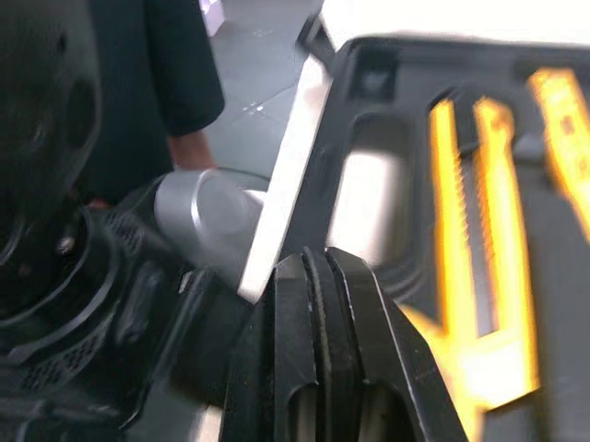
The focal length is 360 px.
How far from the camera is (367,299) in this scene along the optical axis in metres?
0.068

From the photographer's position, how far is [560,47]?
0.184 metres

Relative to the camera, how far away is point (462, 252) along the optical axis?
0.126 m

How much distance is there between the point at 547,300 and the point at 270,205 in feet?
0.349

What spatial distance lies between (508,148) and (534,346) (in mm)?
86

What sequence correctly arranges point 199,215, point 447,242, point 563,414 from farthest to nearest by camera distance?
point 199,215
point 447,242
point 563,414

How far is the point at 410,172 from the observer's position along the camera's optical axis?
0.149 meters

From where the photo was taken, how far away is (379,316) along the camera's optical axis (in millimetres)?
66

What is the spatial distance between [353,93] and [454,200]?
81mm

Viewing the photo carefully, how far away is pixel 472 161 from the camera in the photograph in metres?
0.153

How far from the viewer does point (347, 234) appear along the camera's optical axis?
0.469ft

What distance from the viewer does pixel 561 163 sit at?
0.146 metres

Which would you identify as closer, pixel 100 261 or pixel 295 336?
pixel 295 336

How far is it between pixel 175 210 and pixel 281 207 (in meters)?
0.167

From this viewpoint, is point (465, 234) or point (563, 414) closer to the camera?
point (563, 414)

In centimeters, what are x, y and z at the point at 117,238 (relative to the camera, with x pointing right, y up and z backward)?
(-10.8, -0.8, -22.3)

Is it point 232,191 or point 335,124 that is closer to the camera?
point 335,124

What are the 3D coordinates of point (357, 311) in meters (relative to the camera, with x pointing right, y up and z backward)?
(0.011, -0.016, -0.065)

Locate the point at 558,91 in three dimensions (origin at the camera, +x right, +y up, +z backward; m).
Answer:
(0.127, 0.064, -0.172)

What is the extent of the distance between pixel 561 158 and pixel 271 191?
0.123m

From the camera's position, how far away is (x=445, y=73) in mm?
186

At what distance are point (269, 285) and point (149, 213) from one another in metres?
0.257

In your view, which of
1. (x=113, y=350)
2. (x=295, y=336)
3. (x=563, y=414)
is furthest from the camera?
(x=113, y=350)
